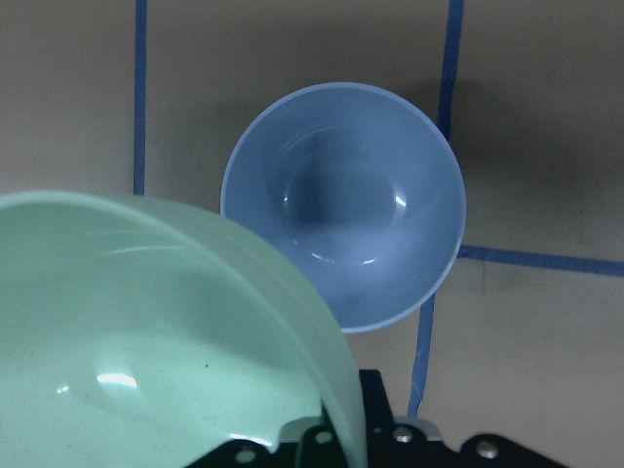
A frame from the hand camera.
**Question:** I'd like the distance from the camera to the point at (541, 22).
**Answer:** 30 cm.

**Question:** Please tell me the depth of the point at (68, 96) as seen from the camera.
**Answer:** 38 cm.

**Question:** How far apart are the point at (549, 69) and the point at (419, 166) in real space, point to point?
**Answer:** 11 cm.

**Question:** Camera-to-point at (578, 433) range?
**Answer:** 33 cm.

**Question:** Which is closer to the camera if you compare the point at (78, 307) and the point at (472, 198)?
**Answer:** The point at (78, 307).

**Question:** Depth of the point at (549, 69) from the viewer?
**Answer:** 30 cm.

